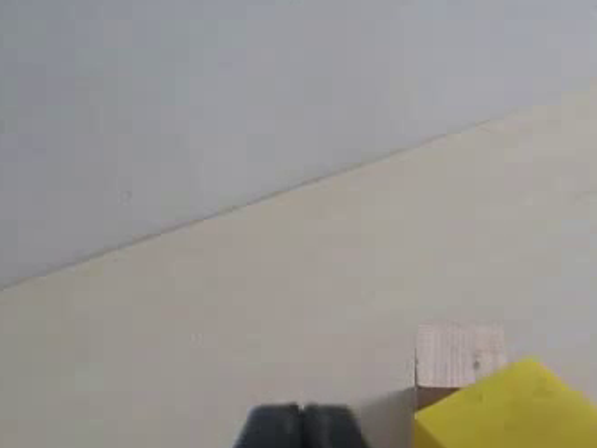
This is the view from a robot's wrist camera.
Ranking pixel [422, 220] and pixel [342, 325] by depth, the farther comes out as pixel [422, 220].
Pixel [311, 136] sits 71.9 centimeters from the camera.
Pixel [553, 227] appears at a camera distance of 66.4 centimeters.
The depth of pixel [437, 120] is 77.7 centimeters.
